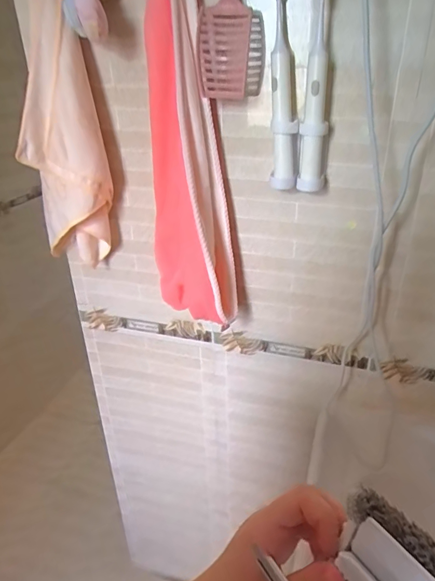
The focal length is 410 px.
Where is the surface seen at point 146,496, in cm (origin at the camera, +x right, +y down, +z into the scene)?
(-16.1, 47.8, 100.8)

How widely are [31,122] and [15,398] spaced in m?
1.377

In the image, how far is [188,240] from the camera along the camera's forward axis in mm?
657

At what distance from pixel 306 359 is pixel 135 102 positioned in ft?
1.750

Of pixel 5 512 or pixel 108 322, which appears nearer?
pixel 108 322

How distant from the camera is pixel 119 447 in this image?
103.7cm

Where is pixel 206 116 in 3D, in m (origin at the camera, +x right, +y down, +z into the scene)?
(-0.014, -0.254, 0.591)

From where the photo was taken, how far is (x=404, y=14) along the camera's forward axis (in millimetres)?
478

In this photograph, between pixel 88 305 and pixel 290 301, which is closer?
pixel 290 301

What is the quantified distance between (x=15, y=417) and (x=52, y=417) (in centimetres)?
14.4

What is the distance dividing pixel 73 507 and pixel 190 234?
1.353 meters

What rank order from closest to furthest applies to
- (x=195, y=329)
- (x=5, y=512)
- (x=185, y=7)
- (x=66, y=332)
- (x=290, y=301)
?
(x=185, y=7)
(x=290, y=301)
(x=195, y=329)
(x=5, y=512)
(x=66, y=332)

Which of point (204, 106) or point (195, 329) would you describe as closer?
point (204, 106)

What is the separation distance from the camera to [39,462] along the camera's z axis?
173.1cm

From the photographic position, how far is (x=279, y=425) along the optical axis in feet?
2.738

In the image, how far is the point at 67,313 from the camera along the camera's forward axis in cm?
186.0

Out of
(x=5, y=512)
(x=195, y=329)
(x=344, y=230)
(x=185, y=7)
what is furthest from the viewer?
(x=5, y=512)

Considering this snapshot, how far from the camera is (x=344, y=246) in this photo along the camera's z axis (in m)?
0.639

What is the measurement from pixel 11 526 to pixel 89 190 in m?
1.415

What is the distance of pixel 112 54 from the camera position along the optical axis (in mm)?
574

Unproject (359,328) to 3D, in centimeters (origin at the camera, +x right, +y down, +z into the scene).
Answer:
(24.7, 6.5, 69.9)

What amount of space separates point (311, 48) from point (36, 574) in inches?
64.15

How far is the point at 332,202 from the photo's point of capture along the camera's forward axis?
0.621 meters
